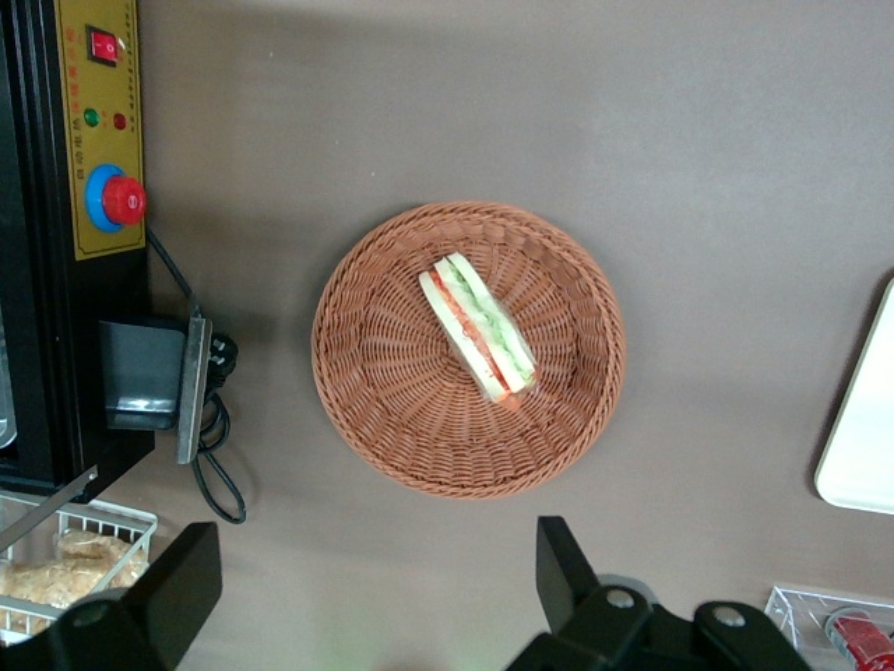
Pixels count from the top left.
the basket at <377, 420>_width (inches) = 11.4
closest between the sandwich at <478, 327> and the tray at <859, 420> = sandwich
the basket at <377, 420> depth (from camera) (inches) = 22.1
